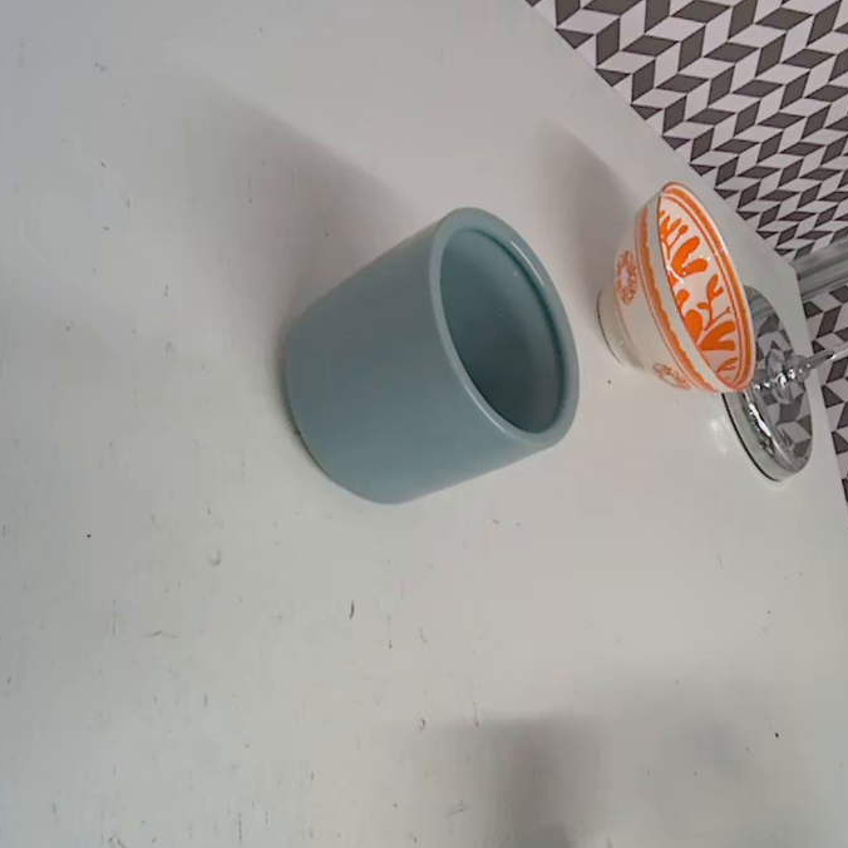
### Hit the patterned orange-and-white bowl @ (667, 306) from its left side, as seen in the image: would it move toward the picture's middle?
no

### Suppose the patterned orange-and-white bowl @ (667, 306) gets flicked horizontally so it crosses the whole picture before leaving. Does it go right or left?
left

